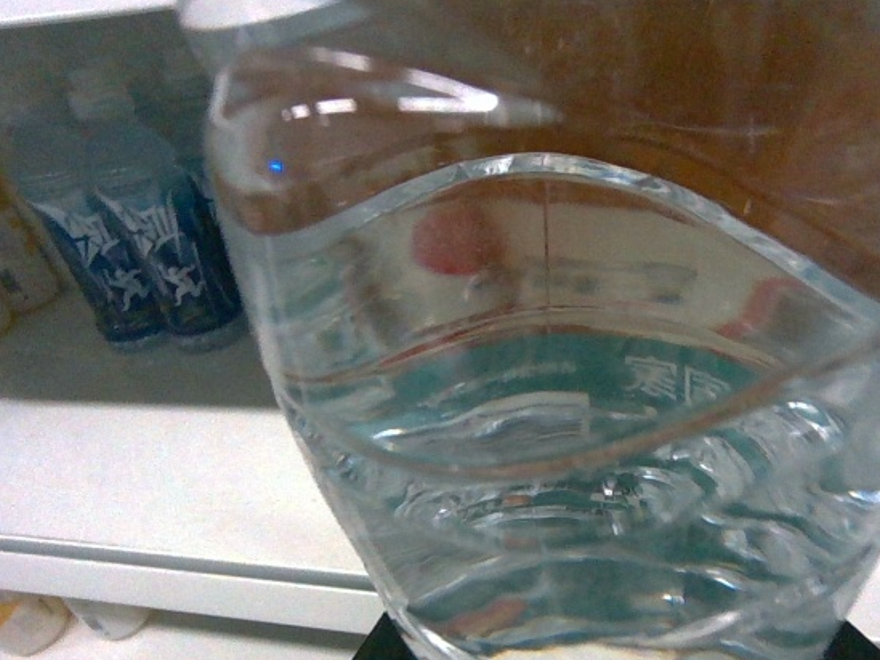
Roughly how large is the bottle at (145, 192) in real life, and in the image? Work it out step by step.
Physical size ≈ 24.9 cm
Opposite edges: (80, 70), (227, 343)
Apparent size = √((227 - 80)² + (343 - 70)²) = 310 px
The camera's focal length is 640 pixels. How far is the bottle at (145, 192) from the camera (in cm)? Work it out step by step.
Distance = focal length × physical size / apparent size = 640 × 24.9 / 310 = 51.4 cm
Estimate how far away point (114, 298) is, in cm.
54.7
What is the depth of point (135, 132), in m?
0.47
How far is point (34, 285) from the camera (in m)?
0.67
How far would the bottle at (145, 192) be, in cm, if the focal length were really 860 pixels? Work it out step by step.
Distance = focal length × physical size / apparent size = 860 × 24.9 / 310 = 69.1 cm
